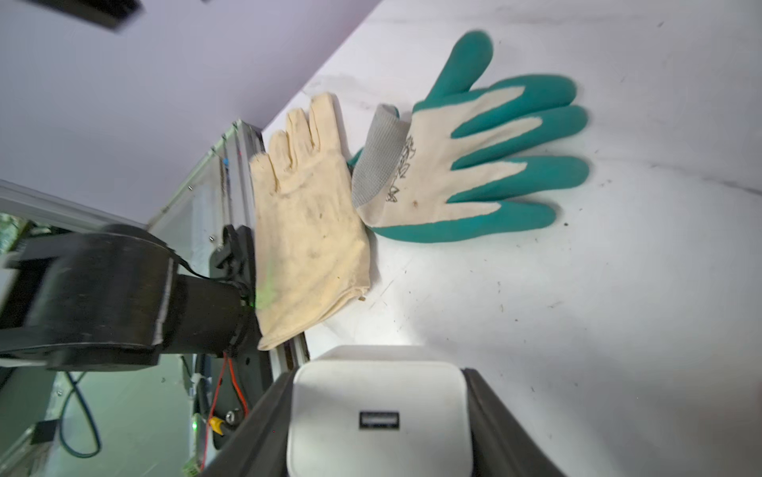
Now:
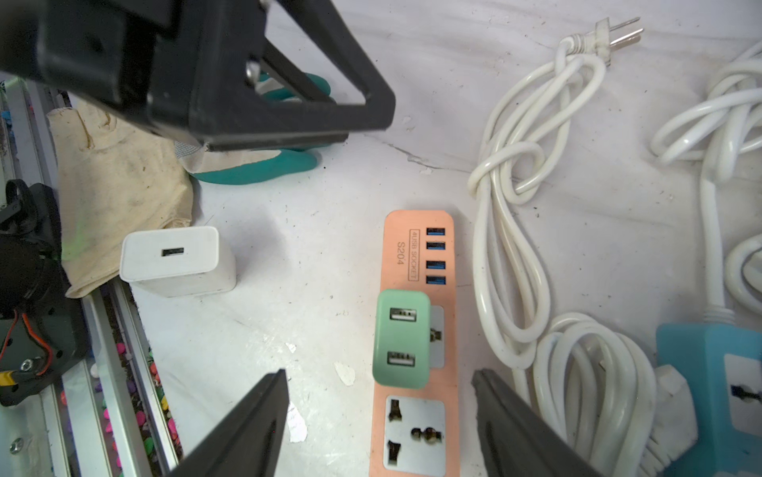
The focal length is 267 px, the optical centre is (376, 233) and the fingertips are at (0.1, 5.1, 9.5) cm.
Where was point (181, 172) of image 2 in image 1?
[358, 224]
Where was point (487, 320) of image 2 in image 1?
out of view
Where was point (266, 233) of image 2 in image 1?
[468, 320]
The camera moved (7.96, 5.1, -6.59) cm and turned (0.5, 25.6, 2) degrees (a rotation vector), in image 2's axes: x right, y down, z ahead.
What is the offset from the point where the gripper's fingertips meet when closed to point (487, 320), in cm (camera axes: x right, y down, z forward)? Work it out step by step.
Match in image 1: out of view, so can't triangulate
Estimated depth ≈ 14.5 cm
Right of the camera ≈ 6.1 cm
Down from the camera ≈ 4.4 cm
From the fingertips = (right, down, depth) − fingertips = (6.1, 4.4, 14.5) − (0.1, 5.1, 9.5) = (6.0, -0.7, 5.0) cm
If I closed now, would that point be between the fingertips? no
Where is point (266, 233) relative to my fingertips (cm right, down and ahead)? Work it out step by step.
Match in image 1: (468, 320)
Lens distortion: small
With the camera's turn undone = (468, 320) rotated by (-0.5, -25.6, -2) degrees = (348, 317)
Shift in y = 317 − 233 = 84 px
Pixels from centre = 317 − 233 = 84 px
Depth = (focal length × move down − pixels from centre × move ahead) / shift = (267 × 5.1 − 84 × (-6.59)) / 84 = (1361.7 − (-553.56)) / 84 = 1915.26 / 84 = 22.8 cm
Right of the camera = (x − centre x) × depth / focal length = (266 − 376) × 22.8 / 267 = -9.4 cm
Down from the camera = (y − centre y) × depth / focal length = (233 − 233) × 22.8 / 267 = 0.0 cm
From the fingertips = (right, down, depth) − fingertips = (-9.4, 0.0, 22.8) − (0.1, 5.1, 9.5) = (-9.5, -5.1, 13.3) cm
If I closed now, would that point be between the fingertips? no
